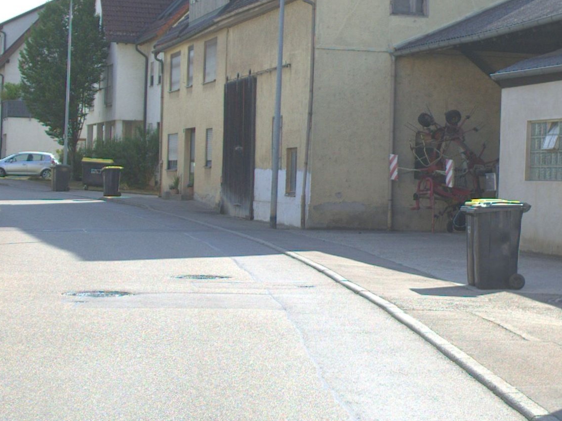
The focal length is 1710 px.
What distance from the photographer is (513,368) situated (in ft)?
41.0

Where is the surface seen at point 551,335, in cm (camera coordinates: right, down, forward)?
(237, 109, 1497)

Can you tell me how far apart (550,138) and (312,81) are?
13094mm

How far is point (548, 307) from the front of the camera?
1885 centimetres

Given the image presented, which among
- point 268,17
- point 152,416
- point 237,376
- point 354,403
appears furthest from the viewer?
point 268,17

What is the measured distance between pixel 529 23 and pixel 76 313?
60.5 feet

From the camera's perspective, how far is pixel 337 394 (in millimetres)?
11362

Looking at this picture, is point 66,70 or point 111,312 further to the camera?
point 66,70

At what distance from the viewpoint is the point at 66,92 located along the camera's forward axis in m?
77.1

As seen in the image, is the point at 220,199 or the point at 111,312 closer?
the point at 111,312

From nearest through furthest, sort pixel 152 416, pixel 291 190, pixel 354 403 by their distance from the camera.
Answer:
pixel 152 416
pixel 354 403
pixel 291 190

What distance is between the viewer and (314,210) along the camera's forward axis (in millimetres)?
41219

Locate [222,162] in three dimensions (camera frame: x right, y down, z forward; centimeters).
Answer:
(-183, -149, 5298)

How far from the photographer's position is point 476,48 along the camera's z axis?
40.7m

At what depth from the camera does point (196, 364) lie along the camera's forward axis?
42.5 ft

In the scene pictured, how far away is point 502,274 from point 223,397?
10348 mm

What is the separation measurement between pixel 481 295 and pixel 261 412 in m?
9.72

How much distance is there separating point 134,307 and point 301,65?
25.2m

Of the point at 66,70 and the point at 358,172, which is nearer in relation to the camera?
the point at 358,172

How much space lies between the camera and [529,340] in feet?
47.8

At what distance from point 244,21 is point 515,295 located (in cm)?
2950

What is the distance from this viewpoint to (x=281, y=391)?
11.4 meters

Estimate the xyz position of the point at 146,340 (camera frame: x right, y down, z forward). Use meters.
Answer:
(-1.15, 1.11, 14.66)
